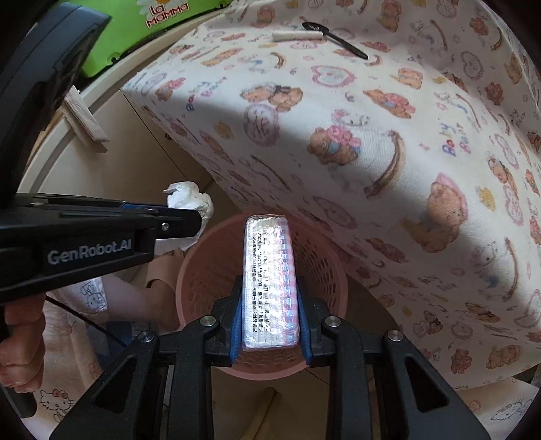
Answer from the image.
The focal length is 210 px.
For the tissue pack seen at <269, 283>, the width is 0.026 m.
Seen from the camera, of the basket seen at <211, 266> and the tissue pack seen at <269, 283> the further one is the basket.
